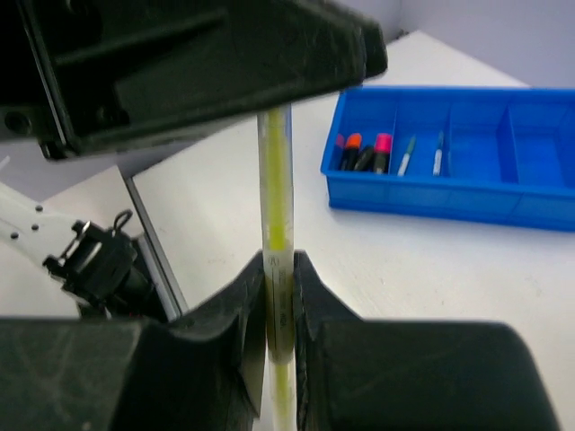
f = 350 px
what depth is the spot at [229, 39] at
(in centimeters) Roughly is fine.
9 cm.

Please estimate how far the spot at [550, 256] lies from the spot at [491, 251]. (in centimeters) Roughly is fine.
7 cm.

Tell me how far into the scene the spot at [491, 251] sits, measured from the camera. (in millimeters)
463 mm.

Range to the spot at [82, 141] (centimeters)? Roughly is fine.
10 cm.

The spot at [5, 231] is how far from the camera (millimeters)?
352 mm.

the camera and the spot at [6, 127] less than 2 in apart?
No.

